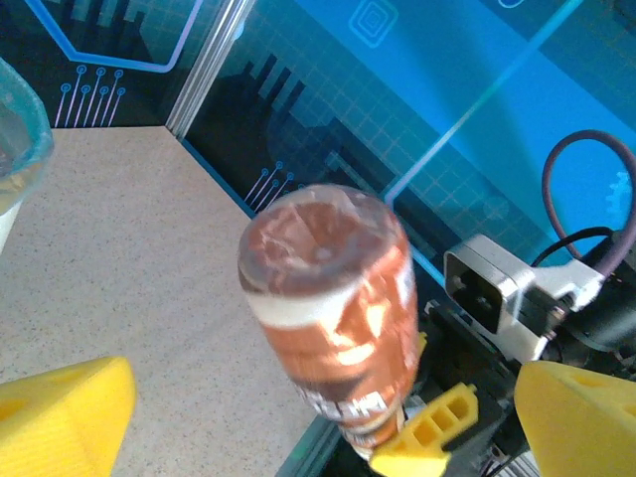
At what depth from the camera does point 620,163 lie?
591mm

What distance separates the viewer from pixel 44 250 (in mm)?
542

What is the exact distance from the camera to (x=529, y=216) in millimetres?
668

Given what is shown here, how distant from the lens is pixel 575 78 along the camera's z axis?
58.4 cm

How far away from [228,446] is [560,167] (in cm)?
66.0

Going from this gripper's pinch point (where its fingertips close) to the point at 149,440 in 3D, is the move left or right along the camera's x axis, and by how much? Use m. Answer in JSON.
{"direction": "left", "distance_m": 0.204}

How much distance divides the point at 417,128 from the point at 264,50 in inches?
14.38

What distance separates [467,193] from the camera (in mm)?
703

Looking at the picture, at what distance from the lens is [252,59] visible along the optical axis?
824 millimetres

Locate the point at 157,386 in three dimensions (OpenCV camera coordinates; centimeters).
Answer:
(-21.3, 19.7, 51.1)

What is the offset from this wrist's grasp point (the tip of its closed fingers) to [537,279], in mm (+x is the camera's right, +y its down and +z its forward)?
(108, -14, 98)

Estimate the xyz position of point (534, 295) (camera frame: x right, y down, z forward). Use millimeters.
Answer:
(107, 29, 190)

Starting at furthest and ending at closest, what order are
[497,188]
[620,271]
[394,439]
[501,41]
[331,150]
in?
[331,150], [497,188], [501,41], [620,271], [394,439]

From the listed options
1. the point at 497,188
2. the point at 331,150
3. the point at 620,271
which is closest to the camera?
the point at 620,271

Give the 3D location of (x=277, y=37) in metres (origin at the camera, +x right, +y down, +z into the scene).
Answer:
(-0.082, -0.410, 0.786)

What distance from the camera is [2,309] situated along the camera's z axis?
1.514 ft

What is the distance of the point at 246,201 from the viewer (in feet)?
3.07

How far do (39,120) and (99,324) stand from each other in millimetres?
321

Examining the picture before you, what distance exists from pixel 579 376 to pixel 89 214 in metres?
0.70

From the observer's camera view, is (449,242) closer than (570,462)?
No

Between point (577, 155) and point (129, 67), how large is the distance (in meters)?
0.81

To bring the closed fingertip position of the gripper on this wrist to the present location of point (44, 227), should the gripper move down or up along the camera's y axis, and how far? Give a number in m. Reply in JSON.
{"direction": "up", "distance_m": 0.050}

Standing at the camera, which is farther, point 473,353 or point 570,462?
point 473,353

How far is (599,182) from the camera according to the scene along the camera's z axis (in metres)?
0.61

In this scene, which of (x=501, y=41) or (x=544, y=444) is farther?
(x=501, y=41)

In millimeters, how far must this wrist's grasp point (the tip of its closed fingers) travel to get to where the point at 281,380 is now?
582

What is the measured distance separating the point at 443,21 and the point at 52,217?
703 mm
